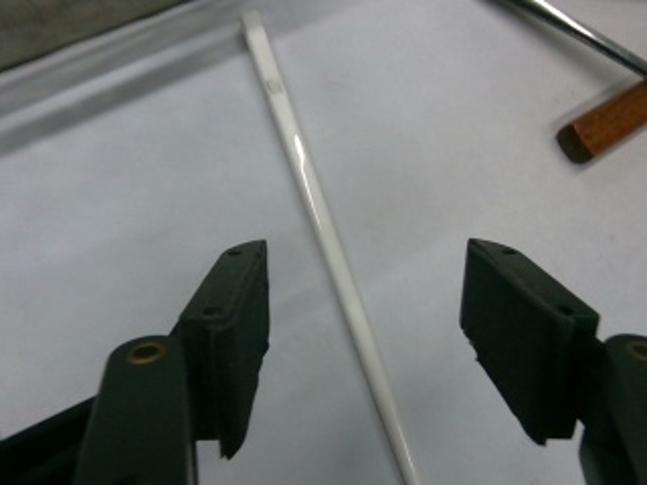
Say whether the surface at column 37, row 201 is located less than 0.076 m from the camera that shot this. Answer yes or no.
no
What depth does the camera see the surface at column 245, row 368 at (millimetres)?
76
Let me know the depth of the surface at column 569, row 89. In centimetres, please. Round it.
17
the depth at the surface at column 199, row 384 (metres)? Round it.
0.07
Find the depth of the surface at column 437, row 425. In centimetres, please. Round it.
14
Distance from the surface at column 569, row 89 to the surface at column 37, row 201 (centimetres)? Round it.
20
